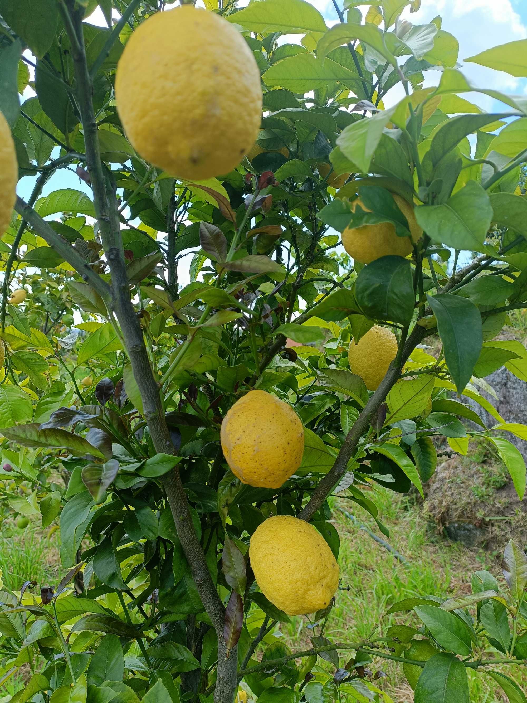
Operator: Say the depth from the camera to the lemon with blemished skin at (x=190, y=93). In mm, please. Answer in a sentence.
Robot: Seen from the camera, the lemon with blemished skin at (x=190, y=93) lies at a depth of 360 mm.
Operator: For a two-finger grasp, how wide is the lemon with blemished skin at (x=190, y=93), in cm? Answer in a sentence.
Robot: The real-world width of the lemon with blemished skin at (x=190, y=93) is close to 7.5 cm.
